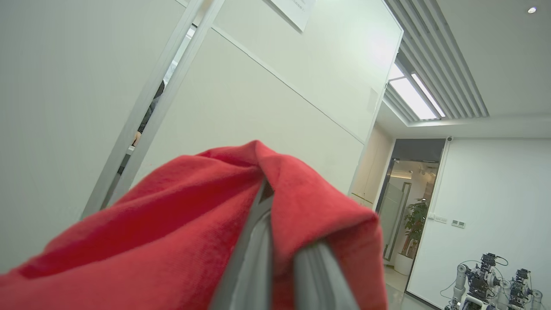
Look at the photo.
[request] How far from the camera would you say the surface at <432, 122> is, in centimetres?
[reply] 346.7 cm
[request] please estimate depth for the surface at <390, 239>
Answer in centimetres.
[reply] 420.6 cm
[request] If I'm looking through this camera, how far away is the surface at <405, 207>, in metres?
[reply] 4.206 m
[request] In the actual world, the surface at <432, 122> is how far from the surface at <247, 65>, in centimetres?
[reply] 381.9 cm
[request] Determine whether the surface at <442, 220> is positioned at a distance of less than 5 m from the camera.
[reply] yes
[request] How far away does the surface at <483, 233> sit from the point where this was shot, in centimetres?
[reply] 323.1 cm
